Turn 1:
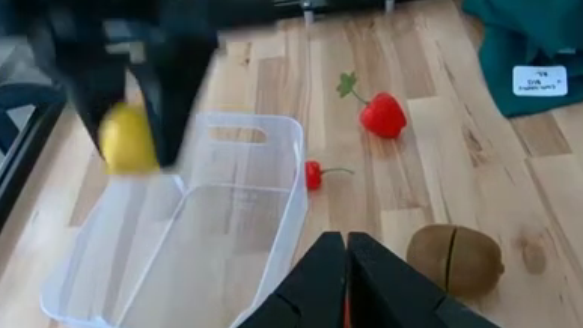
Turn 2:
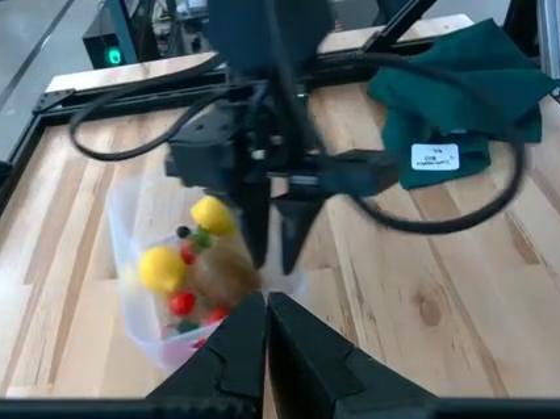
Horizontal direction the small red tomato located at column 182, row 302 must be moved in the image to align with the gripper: right.
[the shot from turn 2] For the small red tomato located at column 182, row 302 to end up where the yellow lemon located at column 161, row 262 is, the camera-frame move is 2 cm left, 4 cm up and 1 cm forward.
